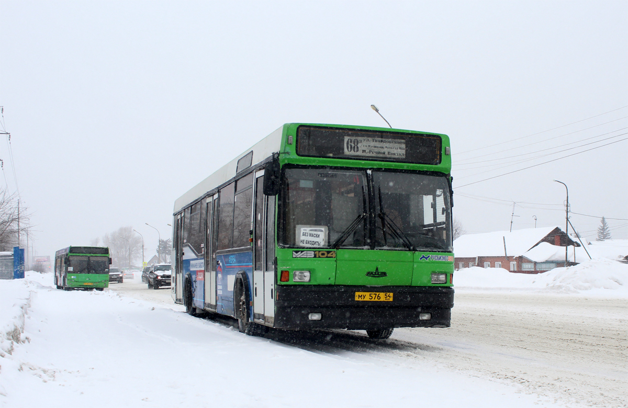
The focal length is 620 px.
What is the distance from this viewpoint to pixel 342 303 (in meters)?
8.65

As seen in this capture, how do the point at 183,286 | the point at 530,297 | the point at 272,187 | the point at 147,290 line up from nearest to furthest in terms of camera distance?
the point at 272,187 < the point at 183,286 < the point at 530,297 < the point at 147,290

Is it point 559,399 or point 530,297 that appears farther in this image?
point 530,297

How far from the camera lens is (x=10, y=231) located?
41688 mm

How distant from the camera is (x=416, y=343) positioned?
10188mm

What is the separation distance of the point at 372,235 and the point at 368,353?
1700mm

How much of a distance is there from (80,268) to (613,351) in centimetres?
3220

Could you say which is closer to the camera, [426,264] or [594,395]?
[594,395]

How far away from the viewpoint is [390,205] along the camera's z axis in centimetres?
891

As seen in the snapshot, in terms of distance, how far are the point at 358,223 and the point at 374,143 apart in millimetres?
1293

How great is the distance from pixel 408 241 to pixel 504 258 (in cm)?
7243

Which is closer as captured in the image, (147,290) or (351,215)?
(351,215)

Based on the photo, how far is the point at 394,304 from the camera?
8.84 m

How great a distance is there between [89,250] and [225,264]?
2715 cm

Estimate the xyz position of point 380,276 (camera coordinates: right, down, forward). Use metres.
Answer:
(0.95, 1.04, 8.79)

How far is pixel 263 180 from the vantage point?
362 inches

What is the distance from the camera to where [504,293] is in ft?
97.3

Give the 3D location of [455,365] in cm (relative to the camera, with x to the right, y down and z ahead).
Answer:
(177, 202, 773)

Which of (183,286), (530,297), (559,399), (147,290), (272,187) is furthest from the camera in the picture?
(147,290)

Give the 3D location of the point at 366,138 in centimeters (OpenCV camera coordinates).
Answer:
(77, -97, 919)

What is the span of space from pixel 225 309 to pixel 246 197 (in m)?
2.55

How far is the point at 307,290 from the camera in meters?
8.55

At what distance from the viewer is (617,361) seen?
8289 millimetres
